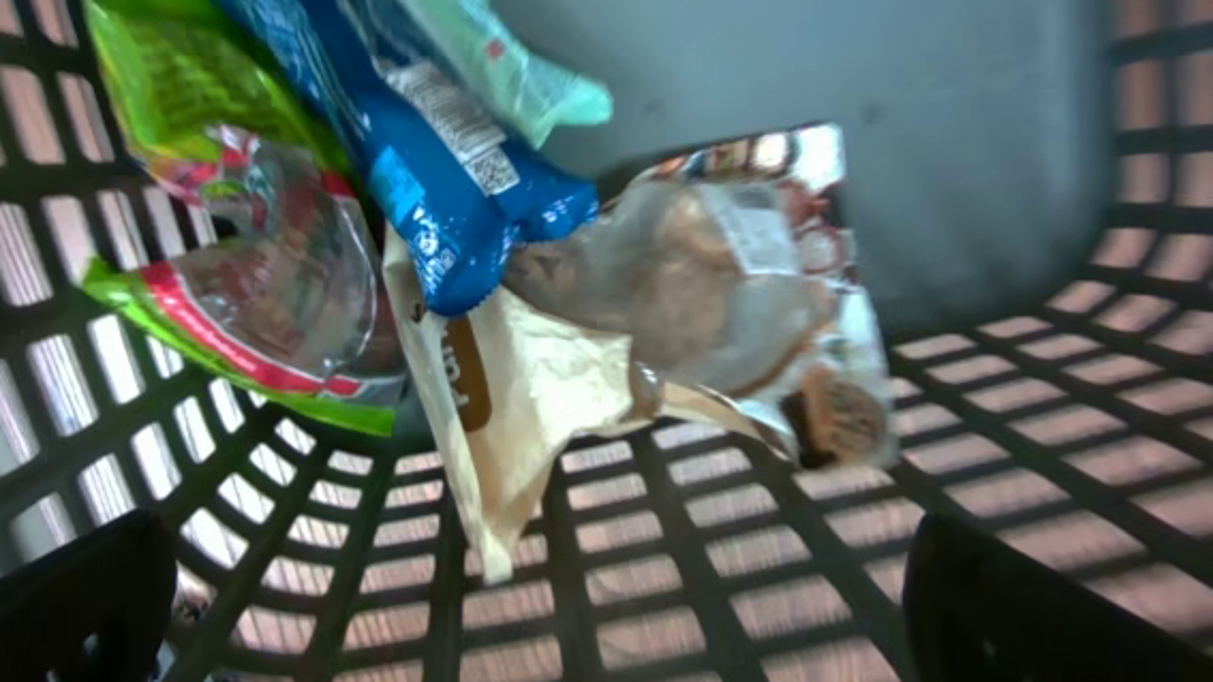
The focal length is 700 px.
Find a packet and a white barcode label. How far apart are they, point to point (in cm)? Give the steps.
Packet: at (264, 304), depth ≈ 21.8 cm
White barcode label: at (465, 125), depth ≈ 21.5 cm
Difference in the image plane ≈ 8.4 cm
Depth difference = 21.8 - 21.5 = 0.3 cm
Distance = sqrt(difference in the image plane^2 + depth difference^2) = sqrt(8.4^2 + 0.3^2) = 8.4 cm
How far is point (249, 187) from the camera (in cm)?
22.1
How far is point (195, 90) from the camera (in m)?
0.205
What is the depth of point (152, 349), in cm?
21.4
